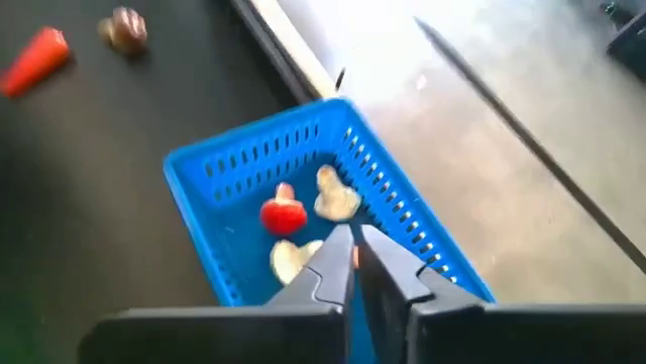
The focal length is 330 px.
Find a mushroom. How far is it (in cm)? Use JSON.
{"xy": [284, 213], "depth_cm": 19.6}
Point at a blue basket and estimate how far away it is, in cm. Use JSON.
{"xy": [225, 172], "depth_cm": 19.2}
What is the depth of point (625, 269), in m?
1.266
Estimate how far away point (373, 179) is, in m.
0.203
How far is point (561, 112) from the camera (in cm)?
164.2
